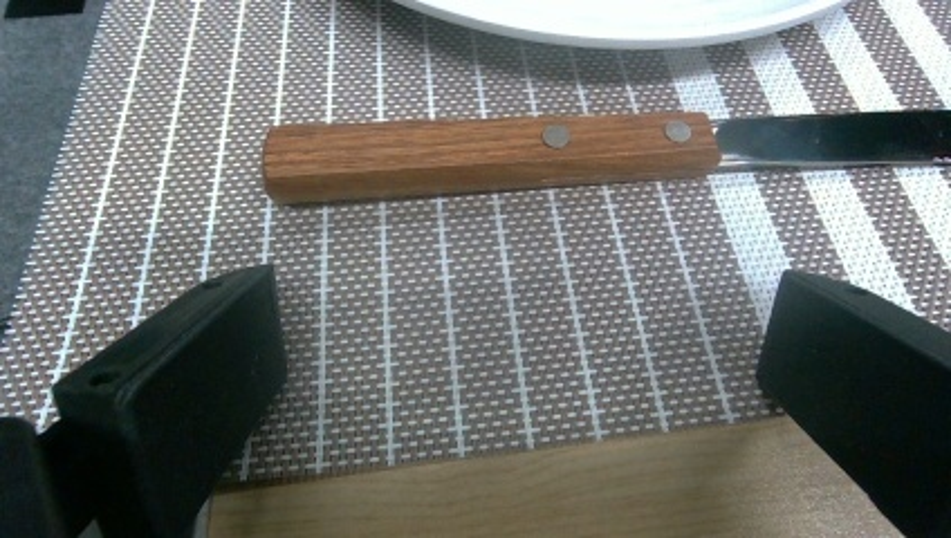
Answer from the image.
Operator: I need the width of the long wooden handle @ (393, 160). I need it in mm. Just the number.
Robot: 15
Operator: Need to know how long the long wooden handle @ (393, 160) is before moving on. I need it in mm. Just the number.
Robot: 98
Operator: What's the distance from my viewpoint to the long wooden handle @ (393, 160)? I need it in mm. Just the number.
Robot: 102
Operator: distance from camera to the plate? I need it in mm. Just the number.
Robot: 114
